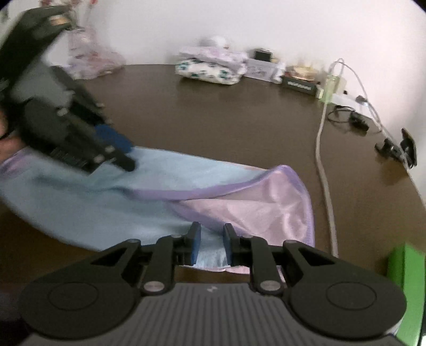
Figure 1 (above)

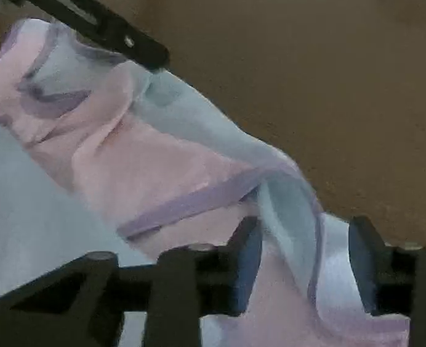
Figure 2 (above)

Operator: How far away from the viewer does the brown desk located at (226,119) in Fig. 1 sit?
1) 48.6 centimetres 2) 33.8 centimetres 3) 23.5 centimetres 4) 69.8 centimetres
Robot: 2
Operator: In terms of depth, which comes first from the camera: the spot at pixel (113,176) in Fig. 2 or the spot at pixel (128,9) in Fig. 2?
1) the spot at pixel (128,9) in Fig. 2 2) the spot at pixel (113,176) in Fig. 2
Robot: 2
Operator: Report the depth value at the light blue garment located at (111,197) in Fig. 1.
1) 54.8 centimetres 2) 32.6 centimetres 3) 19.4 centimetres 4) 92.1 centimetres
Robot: 3
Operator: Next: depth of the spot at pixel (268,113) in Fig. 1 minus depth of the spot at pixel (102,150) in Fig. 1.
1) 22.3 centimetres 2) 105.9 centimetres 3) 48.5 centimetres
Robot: 1
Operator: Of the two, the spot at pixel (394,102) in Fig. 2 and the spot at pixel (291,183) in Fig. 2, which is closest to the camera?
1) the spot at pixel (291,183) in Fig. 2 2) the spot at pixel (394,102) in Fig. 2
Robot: 1
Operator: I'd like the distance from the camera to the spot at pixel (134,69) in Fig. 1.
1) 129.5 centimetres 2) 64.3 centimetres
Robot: 2
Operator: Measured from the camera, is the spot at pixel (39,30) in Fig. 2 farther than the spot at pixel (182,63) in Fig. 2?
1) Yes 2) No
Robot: 1
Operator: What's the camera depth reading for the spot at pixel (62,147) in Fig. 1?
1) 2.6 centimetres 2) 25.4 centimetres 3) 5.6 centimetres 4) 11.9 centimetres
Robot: 4
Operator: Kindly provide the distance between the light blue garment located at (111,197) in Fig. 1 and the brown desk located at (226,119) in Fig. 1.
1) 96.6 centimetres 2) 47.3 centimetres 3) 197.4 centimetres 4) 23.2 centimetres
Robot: 4
